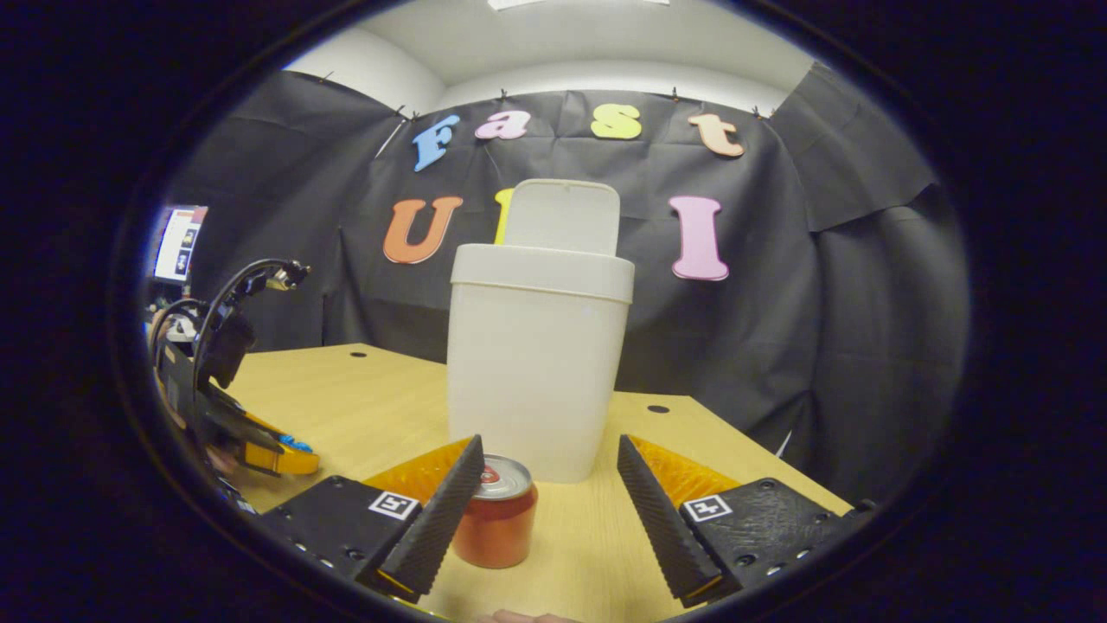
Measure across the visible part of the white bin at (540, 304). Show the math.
Actual size ≈ 18.1 cm
Edge pixels: (450, 323), (622, 336)
Apparent size = sqrt((622 - 450)^2 + (336 - 323)^2) = 172 px
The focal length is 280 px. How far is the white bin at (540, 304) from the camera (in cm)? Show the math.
Depth = focal length * actual size / apparent size = 280 * 18.1 / 172 = 29.5 cm
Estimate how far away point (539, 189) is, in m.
0.444
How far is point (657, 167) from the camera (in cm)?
75.7
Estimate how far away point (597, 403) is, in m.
0.282
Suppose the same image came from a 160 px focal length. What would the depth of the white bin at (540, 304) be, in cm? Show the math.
Depth = focal length * actual size / apparent size = 160 * 18.1 / 172 = 16.8 cm
